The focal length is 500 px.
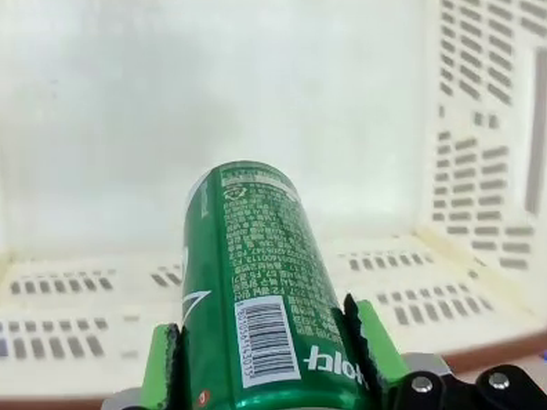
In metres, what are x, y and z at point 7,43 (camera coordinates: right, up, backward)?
(-0.203, 0.125, -0.334)

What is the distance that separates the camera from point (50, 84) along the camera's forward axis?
1.153ft

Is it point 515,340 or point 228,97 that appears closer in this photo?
point 515,340

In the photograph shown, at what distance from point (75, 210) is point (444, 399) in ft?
1.130

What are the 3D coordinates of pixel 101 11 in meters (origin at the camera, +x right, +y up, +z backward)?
(-0.129, 0.148, -0.347)

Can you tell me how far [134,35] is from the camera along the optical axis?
1.175 ft

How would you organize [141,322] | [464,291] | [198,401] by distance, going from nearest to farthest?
[198,401], [141,322], [464,291]

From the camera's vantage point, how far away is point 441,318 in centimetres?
30.9

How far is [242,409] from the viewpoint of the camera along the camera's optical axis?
10.1 cm

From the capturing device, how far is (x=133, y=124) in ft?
1.232

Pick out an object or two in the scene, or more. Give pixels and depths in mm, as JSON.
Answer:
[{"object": "green can", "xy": [256, 272], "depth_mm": 142}]

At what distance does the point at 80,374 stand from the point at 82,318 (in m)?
0.065

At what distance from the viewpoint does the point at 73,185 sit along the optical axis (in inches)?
14.81

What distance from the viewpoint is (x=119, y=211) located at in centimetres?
39.1

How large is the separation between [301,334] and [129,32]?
0.310 m

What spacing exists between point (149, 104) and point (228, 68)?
0.068 metres

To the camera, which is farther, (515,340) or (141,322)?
(141,322)

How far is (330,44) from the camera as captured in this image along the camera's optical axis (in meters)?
0.395
